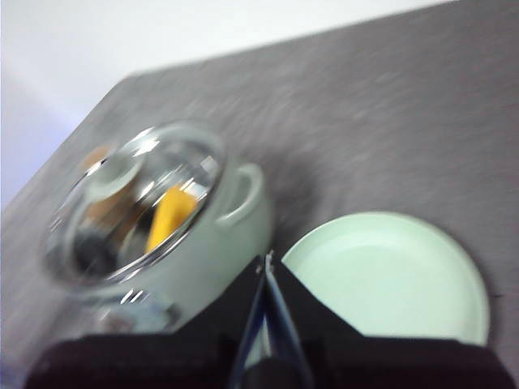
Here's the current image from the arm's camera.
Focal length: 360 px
the plate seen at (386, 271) distance (gripper tips): 27.1 cm.
